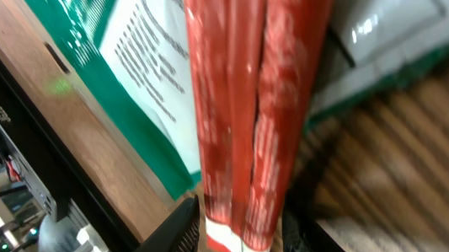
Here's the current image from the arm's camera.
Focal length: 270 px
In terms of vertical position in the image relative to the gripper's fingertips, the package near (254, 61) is further up.
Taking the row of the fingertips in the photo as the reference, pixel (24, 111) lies above it.
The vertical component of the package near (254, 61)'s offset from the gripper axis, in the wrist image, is 0.058 m up.
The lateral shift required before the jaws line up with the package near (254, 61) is 0.003 m to the right.
